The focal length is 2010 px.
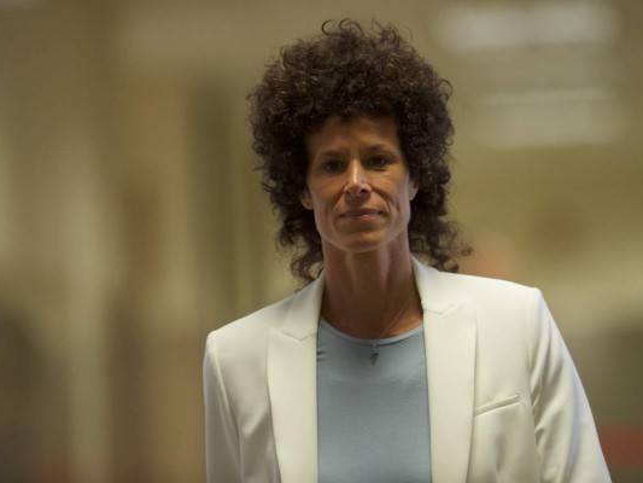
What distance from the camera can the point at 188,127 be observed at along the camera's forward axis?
5667 millimetres

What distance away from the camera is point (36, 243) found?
5737 mm

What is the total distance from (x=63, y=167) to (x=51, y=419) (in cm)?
72

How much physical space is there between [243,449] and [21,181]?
185 cm

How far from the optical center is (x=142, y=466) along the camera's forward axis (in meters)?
5.68

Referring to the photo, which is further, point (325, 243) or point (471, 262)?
point (471, 262)

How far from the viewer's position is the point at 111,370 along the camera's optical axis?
18.6 feet

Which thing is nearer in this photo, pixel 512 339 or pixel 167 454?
pixel 512 339

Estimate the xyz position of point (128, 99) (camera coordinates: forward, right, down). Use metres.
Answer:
(5.70, -0.55, -0.40)

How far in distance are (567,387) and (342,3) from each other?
192cm

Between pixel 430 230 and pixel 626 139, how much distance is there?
1.13 metres

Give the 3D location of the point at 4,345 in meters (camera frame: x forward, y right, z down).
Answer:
(5.77, -0.91, 0.30)

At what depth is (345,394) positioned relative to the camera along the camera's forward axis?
13.2 feet

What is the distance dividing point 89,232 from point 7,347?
41 centimetres

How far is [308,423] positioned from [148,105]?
76.7 inches

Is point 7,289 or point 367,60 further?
point 7,289

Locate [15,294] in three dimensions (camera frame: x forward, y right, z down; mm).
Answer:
(5760, -877, 150)

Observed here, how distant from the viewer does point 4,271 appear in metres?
5.76

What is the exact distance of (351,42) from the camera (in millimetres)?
4160

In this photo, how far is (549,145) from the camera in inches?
214

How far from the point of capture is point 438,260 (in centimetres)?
459
